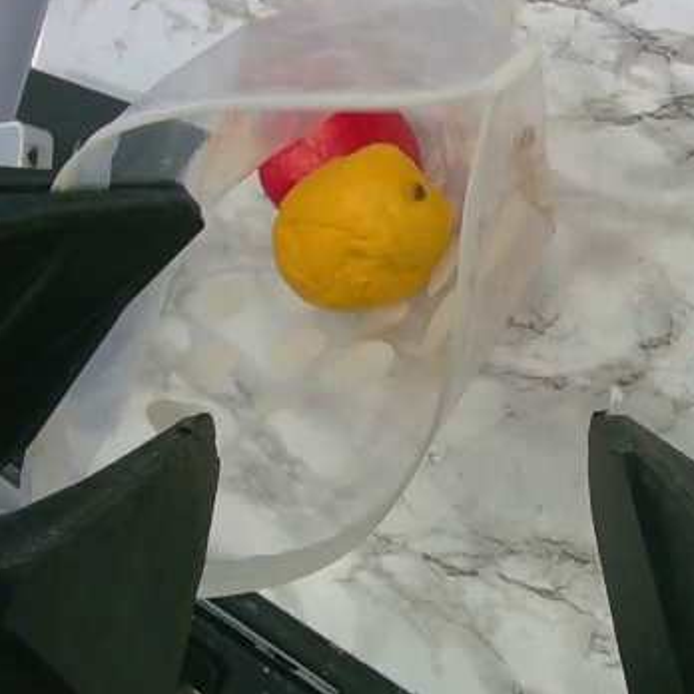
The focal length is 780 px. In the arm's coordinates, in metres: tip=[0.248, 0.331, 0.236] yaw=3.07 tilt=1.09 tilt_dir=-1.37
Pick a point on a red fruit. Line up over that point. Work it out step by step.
Red fruit: pixel (344, 134)
Spot straight below the gripper: (661, 445)
Gap right in the picture ≈ -0.111 m
Gap up in the picture ≈ 0.136 m
Picture right, in the arm's axes = (cos(yaw), sin(yaw)) = (cos(3.07), sin(3.07)) = (-0.997, 0.072)
Picture up, in the arm's axes = (-sin(yaw), cos(yaw)) = (-0.072, -0.997)
Move = gap right × picture right + gap up × picture up = -0.111 × (-0.997, 0.072) + 0.136 × (-0.072, -0.997) = (0.101, -0.144) m
Target = tip + move = (0.248, 0.331) + (0.101, -0.144) = (0.349, 0.187) m
Distance to move = √(0.101² + (-0.144)²) = 0.176 m
Lined up already (within 0.02 m)? 0.176 ≥ 0.02, so no
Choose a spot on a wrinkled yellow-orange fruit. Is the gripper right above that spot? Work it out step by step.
Wrinkled yellow-orange fruit: pixel (361, 234)
Spot straight below the gripper: (661, 445)
Gap right in the picture ≈ -0.085 m
Gap up in the picture ≈ 0.081 m
Picture right, in the arm's axes = (cos(yaw), sin(yaw)) = (cos(3.07), sin(3.07)) = (-0.997, 0.072)
Picture up, in the arm's axes = (-sin(yaw), cos(yaw)) = (-0.072, -0.997)
Move = gap right × picture right + gap up × picture up = -0.085 × (-0.997, 0.072) + 0.081 × (-0.072, -0.997) = (0.079, -0.087) m
Target = tip + move = (0.248, 0.331) + (0.079, -0.087) = (0.327, 0.244) m
Distance to move = √(0.079² + (-0.087)²) = 0.118 m
Lined up (within 0.02 m)? 0.118 ≥ 0.02, so no
